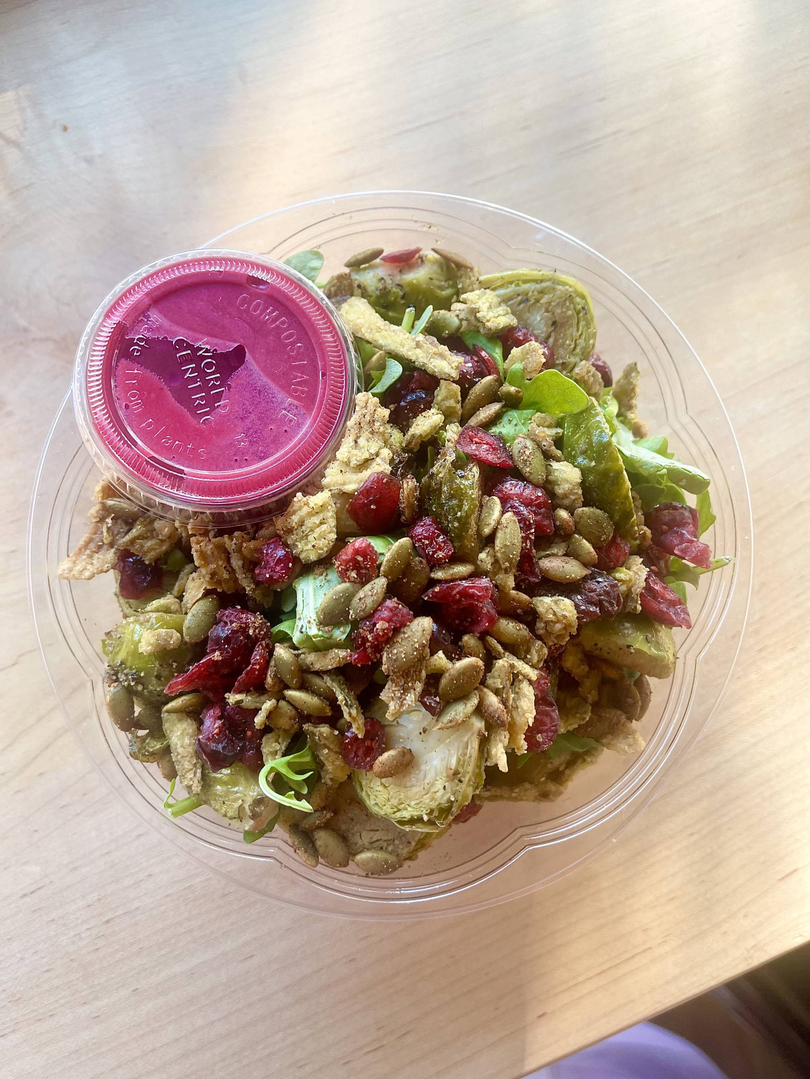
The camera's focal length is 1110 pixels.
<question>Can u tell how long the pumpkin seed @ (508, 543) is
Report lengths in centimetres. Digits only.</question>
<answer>1.4</answer>
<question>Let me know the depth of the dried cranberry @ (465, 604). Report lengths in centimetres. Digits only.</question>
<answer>25.8</answer>
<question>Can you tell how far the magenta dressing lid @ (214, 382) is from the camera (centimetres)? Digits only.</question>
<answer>27.5</answer>
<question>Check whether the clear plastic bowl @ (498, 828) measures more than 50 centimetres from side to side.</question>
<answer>No</answer>
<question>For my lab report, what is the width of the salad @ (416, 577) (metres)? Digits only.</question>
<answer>0.156</answer>
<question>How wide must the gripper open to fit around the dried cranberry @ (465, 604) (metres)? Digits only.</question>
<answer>0.013</answer>
